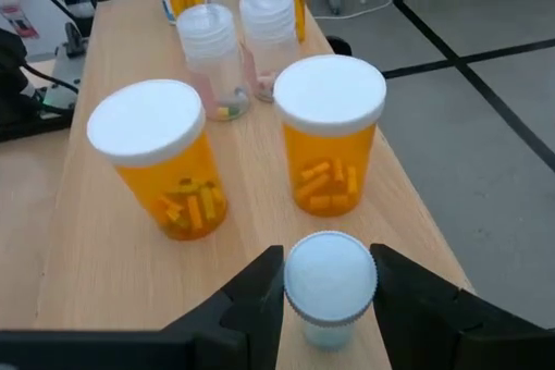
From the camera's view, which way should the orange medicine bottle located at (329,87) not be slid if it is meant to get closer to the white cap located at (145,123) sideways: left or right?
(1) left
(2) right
2
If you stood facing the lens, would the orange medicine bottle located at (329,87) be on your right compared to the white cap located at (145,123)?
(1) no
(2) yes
1
